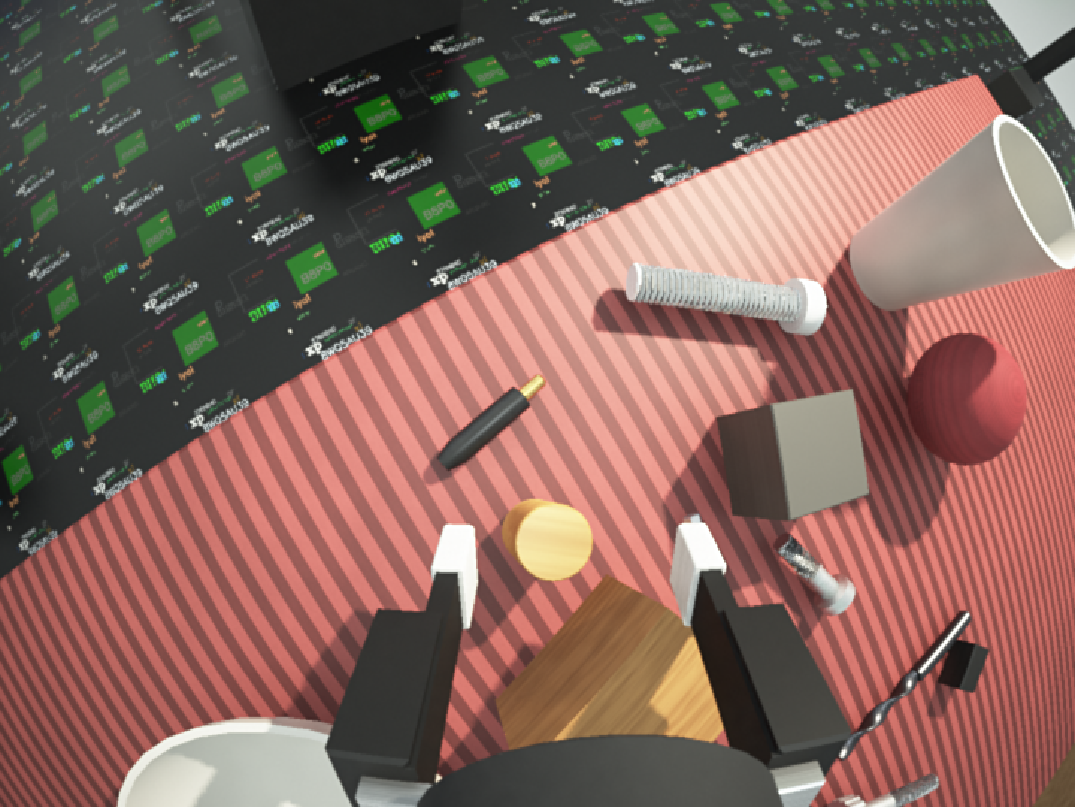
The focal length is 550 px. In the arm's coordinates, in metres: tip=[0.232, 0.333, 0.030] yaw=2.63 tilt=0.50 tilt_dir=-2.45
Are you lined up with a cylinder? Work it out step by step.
Cylinder: pixel (547, 538)
Going straight down, the gripper lands at: (570, 553)
Gap right in the image ≈ -0.007 m
Gap up in the image ≈ 0.005 m
Image right, in the arm's axes = (cos(yaw), sin(yaw)) = (cos(2.63), sin(2.63)) = (-0.872, 0.490)
Image up, in the arm's axes = (-sin(yaw), cos(yaw)) = (-0.490, -0.872)
Move = gap right × image right + gap up × image up = -0.007 × (-0.872, 0.490) + 0.005 × (-0.490, -0.872) = (0.004, -0.008) m
Target = tip + move = (0.232, 0.333) + (0.004, -0.008) = (0.236, 0.325) m
Distance to move = √(0.004² + (-0.008)²) = 0.009 m
Lined up (within 0.02 m)? 0.009 < 0.02, so yes
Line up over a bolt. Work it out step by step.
Bolt: pixel (730, 296)
Going straight down, the gripper lands at: (570, 553)
Gap right in the image ≈ 0.073 m
Gap up in the image ≈ 0.096 m
Image right, in the arm's axes = (cos(yaw), sin(yaw)) = (cos(2.63), sin(2.63)) = (-0.872, 0.490)
Image up, in the arm's axes = (-sin(yaw), cos(yaw)) = (-0.490, -0.872)
Move = gap right × image right + gap up × image up = 0.073 × (-0.872, 0.490) + 0.096 × (-0.490, -0.872) = (-0.111, -0.048) m
Target = tip + move = (0.232, 0.333) + (-0.111, -0.048) = (0.121, 0.285) m
Distance to move = √((-0.111)² + (-0.048)²) = 0.121 m
Lined up before the move (within 0.02 m)? 0.121 ≥ 0.02, so no
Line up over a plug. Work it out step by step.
Plug: pixel (488, 423)
Going straight down, the gripper lands at: (570, 553)
Gap right in the image ≈ -0.024 m
Gap up in the image ≈ 0.044 m
Image right, in the arm's axes = (cos(yaw), sin(yaw)) = (cos(2.63), sin(2.63)) = (-0.872, 0.490)
Image up, in the arm's axes = (-sin(yaw), cos(yaw)) = (-0.490, -0.872)
Move = gap right × image right + gap up × image up = -0.024 × (-0.872, 0.490) + 0.044 × (-0.490, -0.872) = (-0.001, -0.050) m
Target = tip + move = (0.232, 0.333) + (-0.001, -0.050) = (0.231, 0.283) m
Distance to move = √((-0.001)² + (-0.050)²) = 0.050 m
Lined up before the move (within 0.02 m)? 0.050 ≥ 0.02, so no
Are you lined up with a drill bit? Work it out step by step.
Drill bit: pixel (910, 680)
Going straight down, the gripper lands at: (570, 553)
Gap right in the image ≈ 0.198 m
Gap up in the image ≈ -0.094 m
Image right, in the arm's axes = (cos(yaw), sin(yaw)) = (cos(2.63), sin(2.63)) = (-0.872, 0.490)
Image up, in the arm's axes = (-sin(yaw), cos(yaw)) = (-0.490, -0.872)
Move = gap right × image right + gap up × image up = 0.198 × (-0.872, 0.490) + (-0.094) × (-0.490, -0.872) = (-0.127, 0.179) m
Target = tip + move = (0.232, 0.333) + (-0.127, 0.179) = (0.105, 0.512) m
Distance to move = √((-0.127)² + 0.179²) = 0.219 m
Lined up (within 0.02 m)? 0.219 ≥ 0.02, so no
